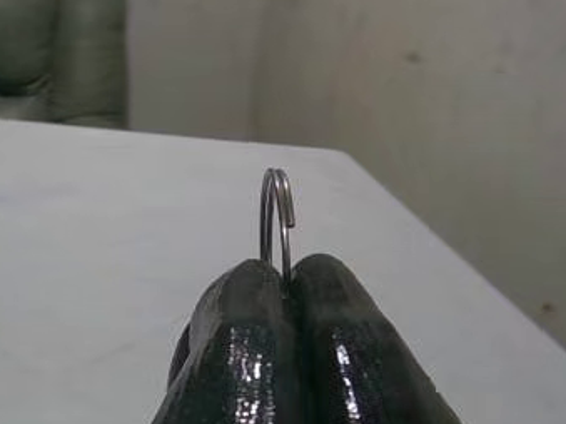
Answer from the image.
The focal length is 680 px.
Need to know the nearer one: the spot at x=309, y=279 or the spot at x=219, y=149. The spot at x=309, y=279
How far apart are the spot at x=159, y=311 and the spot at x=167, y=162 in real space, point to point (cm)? 42.1 cm
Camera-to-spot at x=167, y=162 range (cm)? 79.4 cm
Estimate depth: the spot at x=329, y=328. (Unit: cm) 7.5 cm
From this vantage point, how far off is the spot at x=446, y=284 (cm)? 50.0 cm
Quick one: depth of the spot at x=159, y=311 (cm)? 39.3 cm
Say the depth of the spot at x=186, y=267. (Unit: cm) 45.9 cm
